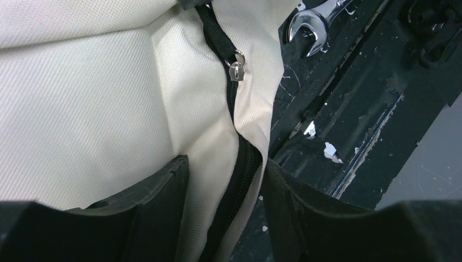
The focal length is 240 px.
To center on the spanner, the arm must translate right.
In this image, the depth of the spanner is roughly 183 mm.
